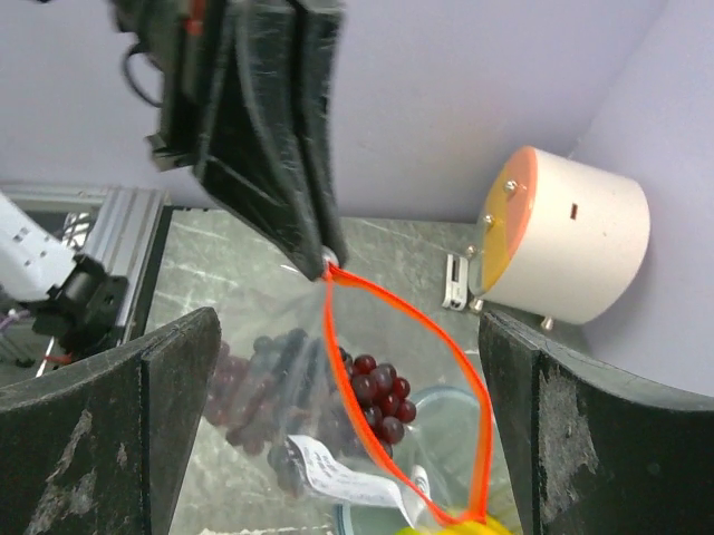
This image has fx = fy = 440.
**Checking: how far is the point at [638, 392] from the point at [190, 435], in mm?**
approx 113 mm

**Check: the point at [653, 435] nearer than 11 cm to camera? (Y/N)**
Y

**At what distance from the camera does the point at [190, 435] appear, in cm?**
The point at [190, 435] sits about 12.5 cm away.

